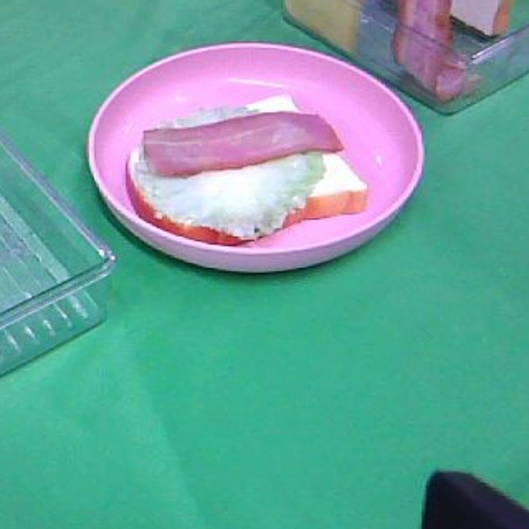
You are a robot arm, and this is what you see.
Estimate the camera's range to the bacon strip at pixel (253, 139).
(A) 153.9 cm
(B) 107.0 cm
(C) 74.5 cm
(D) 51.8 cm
D
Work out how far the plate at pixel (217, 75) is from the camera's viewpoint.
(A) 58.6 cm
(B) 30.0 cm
A
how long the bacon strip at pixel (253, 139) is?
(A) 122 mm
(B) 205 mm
A
